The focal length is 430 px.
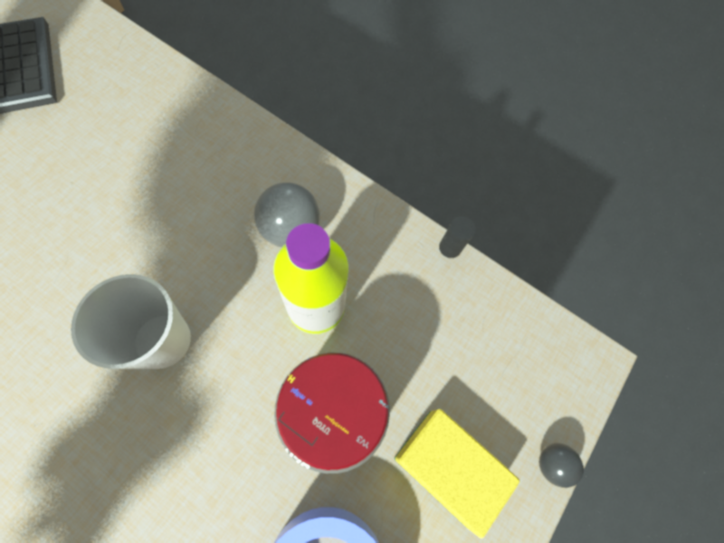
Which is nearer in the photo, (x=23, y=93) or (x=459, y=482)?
(x=459, y=482)

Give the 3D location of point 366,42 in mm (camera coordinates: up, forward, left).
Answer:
(827, 1540, -18)

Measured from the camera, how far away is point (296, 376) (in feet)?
1.022

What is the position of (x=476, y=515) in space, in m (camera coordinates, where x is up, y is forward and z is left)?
(-0.198, 0.346, -0.093)

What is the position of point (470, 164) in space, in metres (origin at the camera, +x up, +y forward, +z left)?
(0.349, 1.385, -0.352)

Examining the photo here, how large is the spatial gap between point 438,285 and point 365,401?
184 millimetres

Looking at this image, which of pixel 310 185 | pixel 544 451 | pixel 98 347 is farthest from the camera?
pixel 310 185

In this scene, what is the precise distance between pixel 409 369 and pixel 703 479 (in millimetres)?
1152

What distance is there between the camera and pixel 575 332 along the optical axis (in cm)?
44.5

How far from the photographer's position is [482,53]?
155.8 centimetres

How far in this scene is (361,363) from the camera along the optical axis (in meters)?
0.318

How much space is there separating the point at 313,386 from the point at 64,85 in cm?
49.1

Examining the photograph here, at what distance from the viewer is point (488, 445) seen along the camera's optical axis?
0.401 m

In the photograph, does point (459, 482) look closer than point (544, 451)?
Yes

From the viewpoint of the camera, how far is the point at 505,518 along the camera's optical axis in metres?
0.381

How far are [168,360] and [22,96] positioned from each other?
369mm

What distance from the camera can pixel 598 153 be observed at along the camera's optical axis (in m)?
1.433

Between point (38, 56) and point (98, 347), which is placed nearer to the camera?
point (98, 347)

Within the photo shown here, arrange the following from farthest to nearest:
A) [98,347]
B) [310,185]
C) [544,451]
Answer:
[310,185], [544,451], [98,347]

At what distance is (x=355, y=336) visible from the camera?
429 mm

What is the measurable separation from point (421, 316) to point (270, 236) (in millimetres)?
173

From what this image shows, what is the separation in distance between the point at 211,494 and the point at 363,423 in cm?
17.3

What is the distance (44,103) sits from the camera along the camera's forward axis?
1.631 ft
